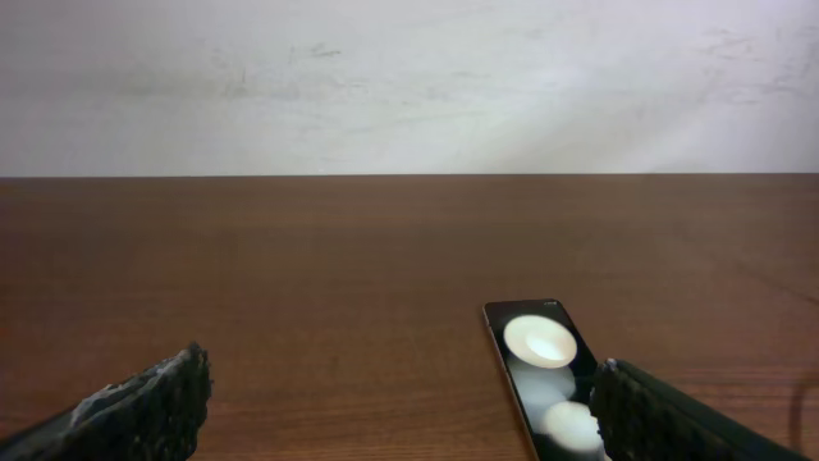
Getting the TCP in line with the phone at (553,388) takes 10.0 cm to the right and 15.3 cm down.
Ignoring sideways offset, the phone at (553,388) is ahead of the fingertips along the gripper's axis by 14.0 cm.
